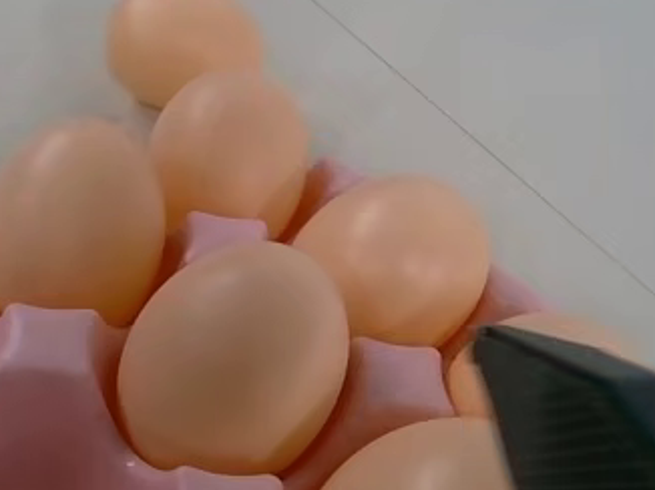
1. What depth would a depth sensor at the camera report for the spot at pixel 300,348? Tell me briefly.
About 13.7 centimetres from the camera.
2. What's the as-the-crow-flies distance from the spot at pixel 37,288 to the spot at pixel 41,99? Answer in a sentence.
It comes to 11.5 centimetres.
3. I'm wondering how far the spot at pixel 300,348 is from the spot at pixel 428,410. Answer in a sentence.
That's roughly 2.9 centimetres.
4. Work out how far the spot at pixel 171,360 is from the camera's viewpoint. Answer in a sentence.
It's about 13.4 centimetres away.
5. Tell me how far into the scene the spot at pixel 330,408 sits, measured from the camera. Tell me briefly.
14.4 centimetres or so.
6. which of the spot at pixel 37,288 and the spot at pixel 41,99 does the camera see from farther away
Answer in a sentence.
The spot at pixel 41,99 is farther.
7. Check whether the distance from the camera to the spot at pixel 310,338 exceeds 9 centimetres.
yes
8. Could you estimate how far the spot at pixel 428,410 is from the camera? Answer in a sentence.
The camera is 14.9 centimetres from the spot at pixel 428,410.
